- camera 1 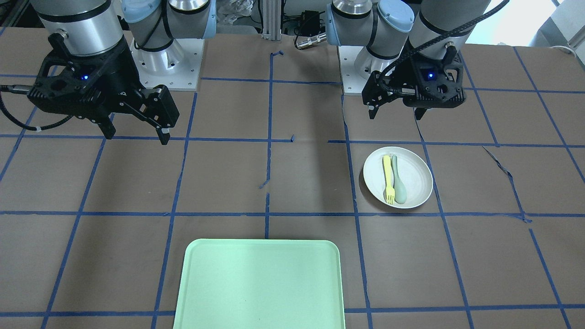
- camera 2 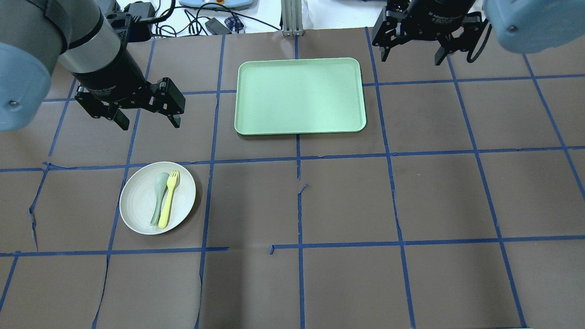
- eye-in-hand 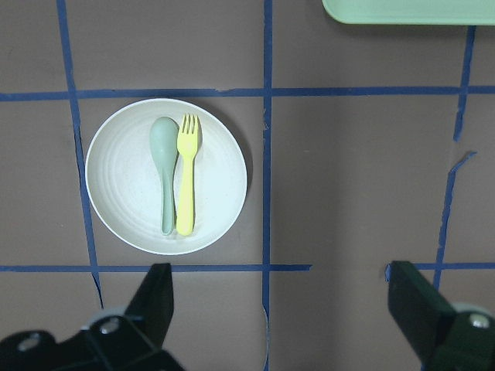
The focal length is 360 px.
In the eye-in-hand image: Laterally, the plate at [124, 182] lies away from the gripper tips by 186 mm left.
